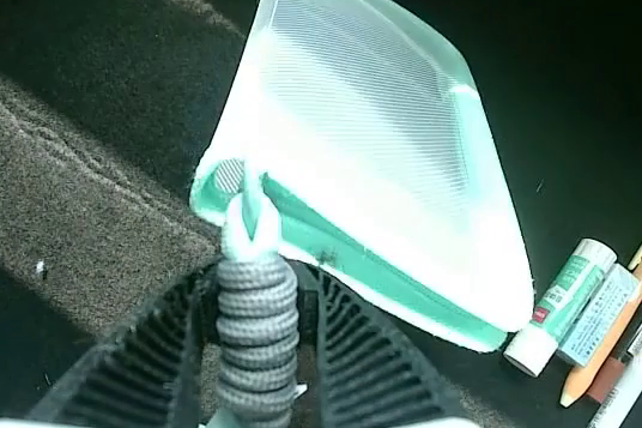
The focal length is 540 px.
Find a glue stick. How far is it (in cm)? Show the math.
Position in the image: (534, 344)
Edge pixels: (518, 368), (601, 244)
Span in pixels = √((601 - 518)² + (368 - 244)²) = 149 px
Actual span ≈ 8.6 cm
Depth = focal length · actual span / span in pixels = 540 · 8.6 / 149 = 31.2 cm
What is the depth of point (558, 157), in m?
0.329
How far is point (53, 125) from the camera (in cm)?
32.2
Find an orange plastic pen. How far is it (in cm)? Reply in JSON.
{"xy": [571, 389], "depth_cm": 30.4}
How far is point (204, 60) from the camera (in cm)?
33.2
